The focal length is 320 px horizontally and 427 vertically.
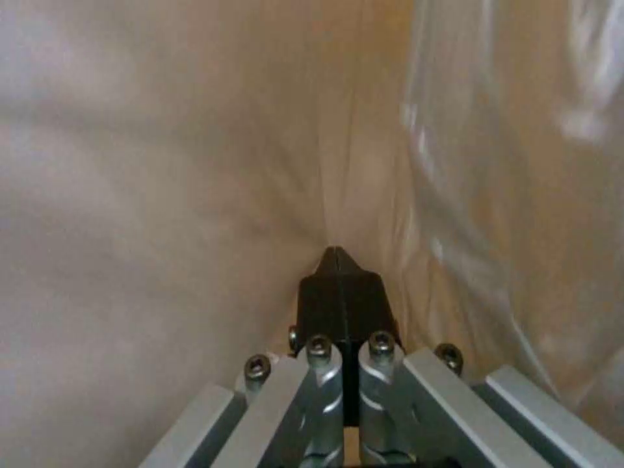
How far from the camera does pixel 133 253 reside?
0.111m

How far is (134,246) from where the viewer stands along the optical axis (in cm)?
11.1
